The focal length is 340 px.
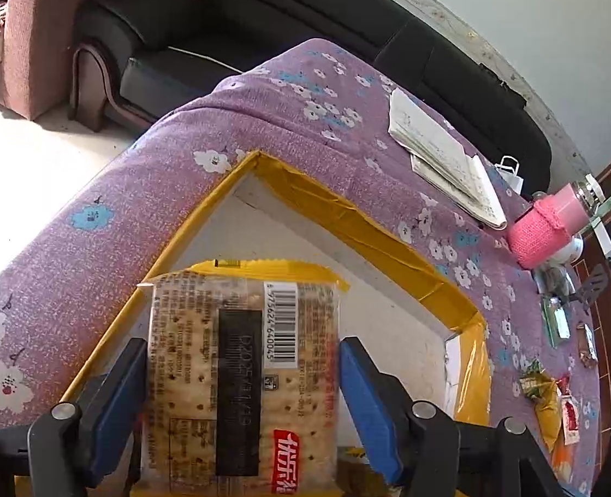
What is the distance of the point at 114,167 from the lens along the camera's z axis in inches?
7.55

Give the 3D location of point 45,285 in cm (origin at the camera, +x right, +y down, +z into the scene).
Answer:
(-12.6, 1.8, 12.8)

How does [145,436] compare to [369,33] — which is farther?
[369,33]

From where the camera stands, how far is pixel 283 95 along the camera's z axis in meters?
0.32

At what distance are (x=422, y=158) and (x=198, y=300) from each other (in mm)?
392

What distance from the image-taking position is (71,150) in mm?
975

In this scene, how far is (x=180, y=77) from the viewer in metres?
0.86

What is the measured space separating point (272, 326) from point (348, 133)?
29.7 centimetres

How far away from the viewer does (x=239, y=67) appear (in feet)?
3.37

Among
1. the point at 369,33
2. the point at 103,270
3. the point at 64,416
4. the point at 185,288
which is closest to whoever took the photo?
the point at 64,416

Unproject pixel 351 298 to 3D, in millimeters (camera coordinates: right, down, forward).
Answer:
(33, 34, 234)

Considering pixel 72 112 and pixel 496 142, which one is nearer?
pixel 72 112

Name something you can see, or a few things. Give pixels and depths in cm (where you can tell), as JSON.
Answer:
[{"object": "yellow-rimmed white box", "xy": [348, 214], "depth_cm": 22.4}, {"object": "clear cracker pack", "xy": [244, 378]}, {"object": "brown armchair", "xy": [53, 6], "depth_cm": 62.6}, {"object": "black sofa", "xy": [261, 6], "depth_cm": 111.2}, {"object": "pink-sleeved bottle", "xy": [545, 231]}]

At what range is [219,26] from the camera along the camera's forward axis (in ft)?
3.69

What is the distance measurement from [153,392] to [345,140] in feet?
1.00

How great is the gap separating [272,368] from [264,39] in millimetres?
1364

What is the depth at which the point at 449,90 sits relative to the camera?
1258 millimetres

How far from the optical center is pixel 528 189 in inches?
55.88
